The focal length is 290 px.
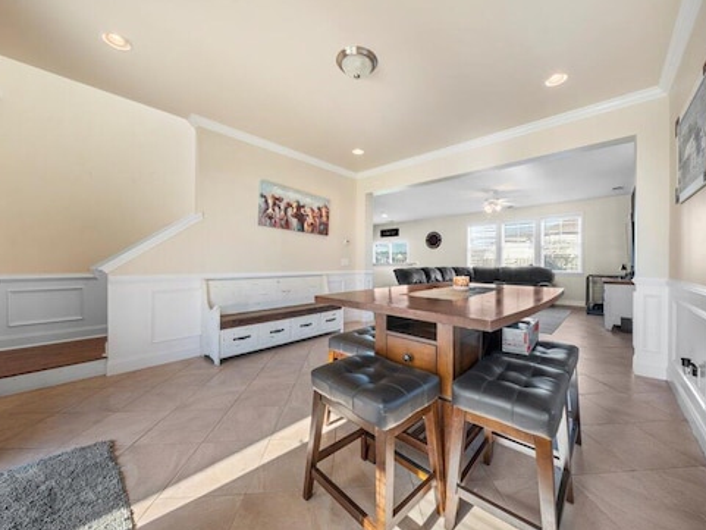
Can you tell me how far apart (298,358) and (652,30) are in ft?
12.3

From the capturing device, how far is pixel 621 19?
5.24 feet

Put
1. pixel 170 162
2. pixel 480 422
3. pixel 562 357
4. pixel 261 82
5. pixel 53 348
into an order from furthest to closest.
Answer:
pixel 170 162, pixel 53 348, pixel 261 82, pixel 562 357, pixel 480 422

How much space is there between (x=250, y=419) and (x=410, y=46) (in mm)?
2717

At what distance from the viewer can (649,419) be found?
168 centimetres

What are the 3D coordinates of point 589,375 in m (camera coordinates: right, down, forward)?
(2.13, 0.98, 2.40)

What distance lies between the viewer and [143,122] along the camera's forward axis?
3927 mm

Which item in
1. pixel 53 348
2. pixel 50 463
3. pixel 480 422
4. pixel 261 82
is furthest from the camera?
pixel 53 348

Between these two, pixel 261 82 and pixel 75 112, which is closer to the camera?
pixel 261 82

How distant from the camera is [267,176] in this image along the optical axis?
12.2 feet

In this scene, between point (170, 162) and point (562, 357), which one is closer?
point (562, 357)

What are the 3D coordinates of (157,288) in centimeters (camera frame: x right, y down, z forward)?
(-189, 23, 303)

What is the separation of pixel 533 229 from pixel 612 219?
1.48 m

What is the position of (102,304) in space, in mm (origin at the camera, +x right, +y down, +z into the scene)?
(-2987, 477, 3766)

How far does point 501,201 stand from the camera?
5.47m

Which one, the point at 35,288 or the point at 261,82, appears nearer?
the point at 261,82

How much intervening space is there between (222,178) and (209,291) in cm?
127

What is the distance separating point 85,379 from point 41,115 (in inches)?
114

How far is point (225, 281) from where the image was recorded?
3.41 m

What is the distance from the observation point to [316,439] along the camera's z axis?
4.09 ft

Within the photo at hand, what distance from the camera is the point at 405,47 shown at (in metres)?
1.95

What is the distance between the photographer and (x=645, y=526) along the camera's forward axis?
1.01 m

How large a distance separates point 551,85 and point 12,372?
4.87m
